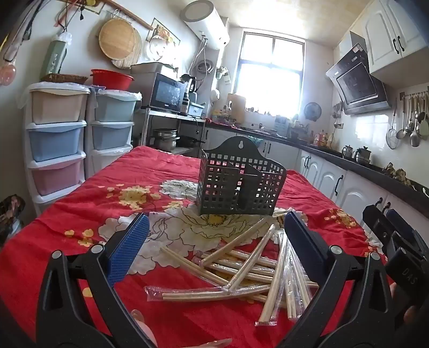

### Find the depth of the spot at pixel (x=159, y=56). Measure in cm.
125.5 cm.

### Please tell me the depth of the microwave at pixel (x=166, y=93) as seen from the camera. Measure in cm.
113.8 cm.

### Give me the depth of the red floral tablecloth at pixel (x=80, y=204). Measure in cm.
24.6 cm.

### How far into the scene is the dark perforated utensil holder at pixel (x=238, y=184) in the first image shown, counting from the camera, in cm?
32.4 cm.

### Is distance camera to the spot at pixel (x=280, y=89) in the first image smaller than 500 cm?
Yes.

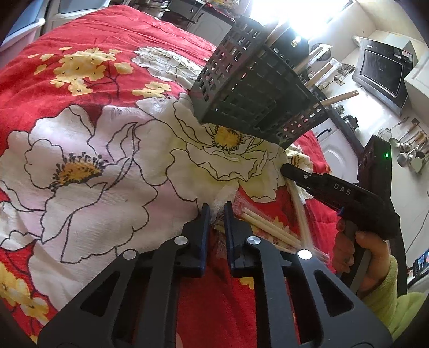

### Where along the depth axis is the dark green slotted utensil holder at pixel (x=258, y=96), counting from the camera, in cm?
15.5 cm.

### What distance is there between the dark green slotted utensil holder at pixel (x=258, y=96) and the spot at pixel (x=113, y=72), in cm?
15.9 cm.

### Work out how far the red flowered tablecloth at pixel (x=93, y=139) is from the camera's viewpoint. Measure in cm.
8.6 cm.

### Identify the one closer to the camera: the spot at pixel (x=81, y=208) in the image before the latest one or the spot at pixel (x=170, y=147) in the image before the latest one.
The spot at pixel (x=81, y=208) in the image before the latest one.

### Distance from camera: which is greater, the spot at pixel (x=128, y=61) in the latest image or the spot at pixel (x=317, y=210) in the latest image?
The spot at pixel (x=317, y=210) in the latest image.

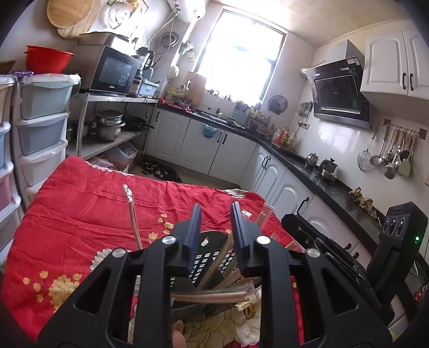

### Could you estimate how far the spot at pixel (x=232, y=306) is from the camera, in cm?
23.4 cm.

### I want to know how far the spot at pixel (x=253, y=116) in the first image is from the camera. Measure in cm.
247.8 cm.

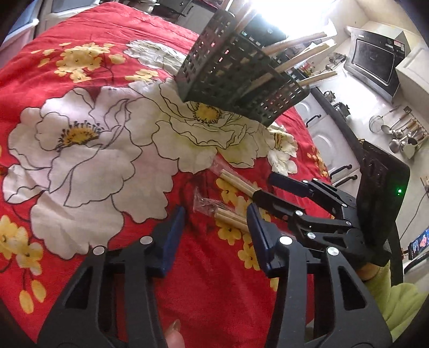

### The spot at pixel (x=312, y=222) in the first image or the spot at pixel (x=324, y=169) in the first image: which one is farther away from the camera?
The spot at pixel (x=324, y=169) in the first image.

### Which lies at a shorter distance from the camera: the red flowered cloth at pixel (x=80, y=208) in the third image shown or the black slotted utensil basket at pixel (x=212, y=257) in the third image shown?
The black slotted utensil basket.

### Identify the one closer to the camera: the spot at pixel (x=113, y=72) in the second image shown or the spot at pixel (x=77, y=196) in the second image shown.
The spot at pixel (x=77, y=196) in the second image shown.

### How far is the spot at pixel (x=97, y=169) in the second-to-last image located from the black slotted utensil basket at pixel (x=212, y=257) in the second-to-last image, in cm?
47.3 cm.

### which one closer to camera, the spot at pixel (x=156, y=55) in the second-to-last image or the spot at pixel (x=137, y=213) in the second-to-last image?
The spot at pixel (x=137, y=213) in the second-to-last image.

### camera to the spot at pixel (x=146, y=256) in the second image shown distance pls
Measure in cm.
6.8 cm.

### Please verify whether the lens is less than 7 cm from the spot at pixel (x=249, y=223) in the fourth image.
No.

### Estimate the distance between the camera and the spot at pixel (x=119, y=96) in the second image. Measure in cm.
12.2 cm.

